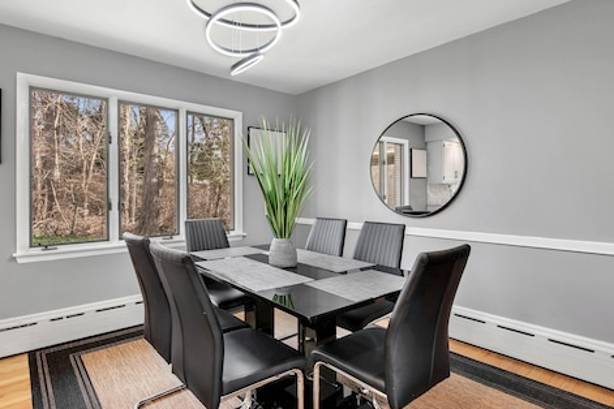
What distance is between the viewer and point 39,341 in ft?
8.96

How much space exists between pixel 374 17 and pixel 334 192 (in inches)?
83.5

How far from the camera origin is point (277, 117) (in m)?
4.50

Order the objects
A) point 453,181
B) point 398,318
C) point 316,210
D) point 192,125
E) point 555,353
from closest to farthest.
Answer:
point 398,318, point 555,353, point 453,181, point 192,125, point 316,210

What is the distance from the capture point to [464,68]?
9.88ft

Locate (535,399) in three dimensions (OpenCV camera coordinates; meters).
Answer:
(1.38, 1.17, 2.21)

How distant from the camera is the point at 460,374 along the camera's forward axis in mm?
2512

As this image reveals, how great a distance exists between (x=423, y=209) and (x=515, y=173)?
2.78ft

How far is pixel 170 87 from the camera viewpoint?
349cm

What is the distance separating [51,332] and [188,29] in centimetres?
271

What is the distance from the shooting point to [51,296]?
283 centimetres

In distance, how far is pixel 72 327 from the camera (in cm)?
288

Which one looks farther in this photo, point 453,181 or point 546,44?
point 453,181

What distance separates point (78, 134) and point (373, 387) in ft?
10.3

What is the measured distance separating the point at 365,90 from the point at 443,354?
297cm

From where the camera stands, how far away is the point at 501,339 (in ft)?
9.17

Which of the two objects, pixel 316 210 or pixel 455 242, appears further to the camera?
pixel 316 210

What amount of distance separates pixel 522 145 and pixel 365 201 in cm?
162

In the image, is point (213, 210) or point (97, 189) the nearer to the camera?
point (97, 189)

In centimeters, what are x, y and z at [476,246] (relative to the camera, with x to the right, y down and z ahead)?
(142, 35, 299)

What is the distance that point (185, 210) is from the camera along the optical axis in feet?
12.1

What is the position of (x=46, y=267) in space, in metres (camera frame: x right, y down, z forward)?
(-2.16, 0.52, 2.80)

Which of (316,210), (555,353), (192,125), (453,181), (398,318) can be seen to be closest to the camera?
(398,318)
